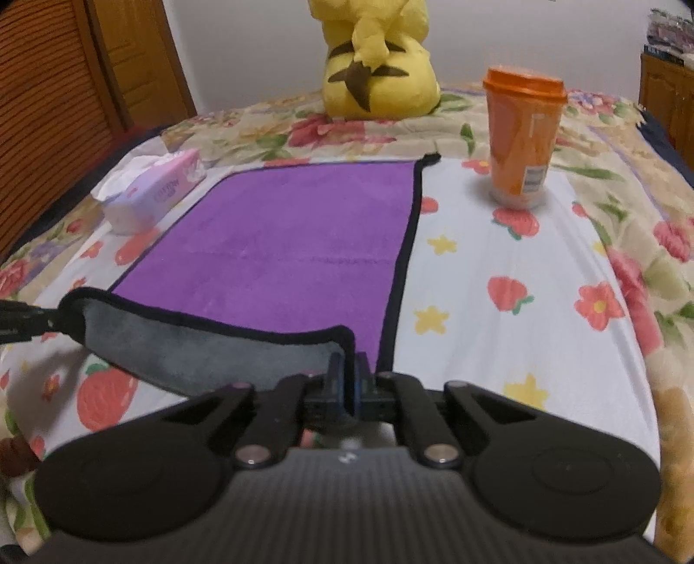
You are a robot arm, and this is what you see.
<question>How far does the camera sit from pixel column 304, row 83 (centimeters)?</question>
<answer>143.5 cm</answer>
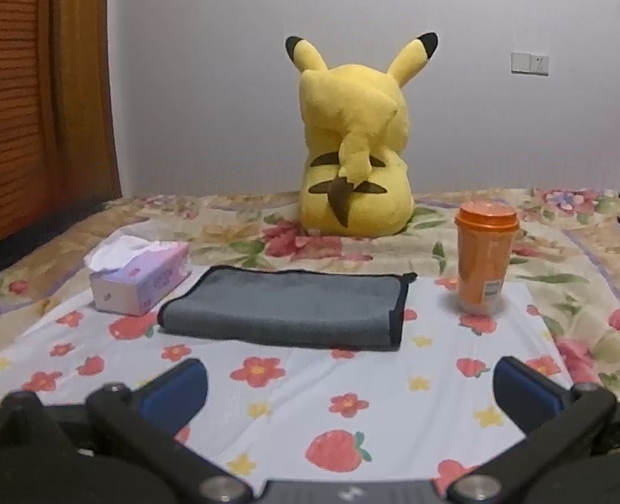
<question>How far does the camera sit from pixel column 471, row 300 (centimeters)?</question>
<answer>52.1 cm</answer>
